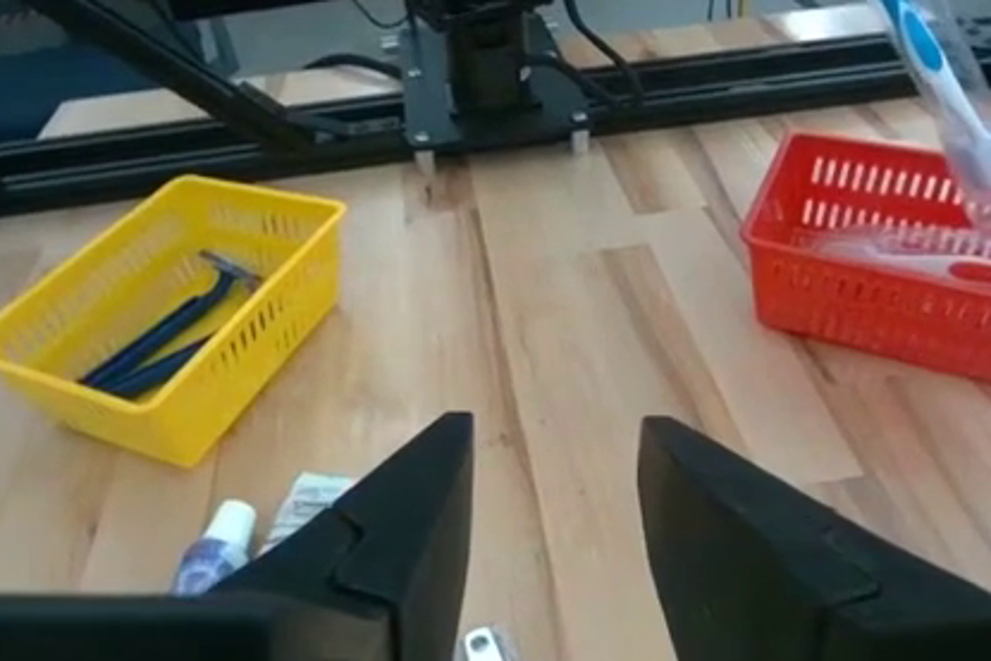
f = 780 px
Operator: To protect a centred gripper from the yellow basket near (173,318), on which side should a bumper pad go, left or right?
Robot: left
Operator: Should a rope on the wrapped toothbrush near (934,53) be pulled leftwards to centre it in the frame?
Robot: yes
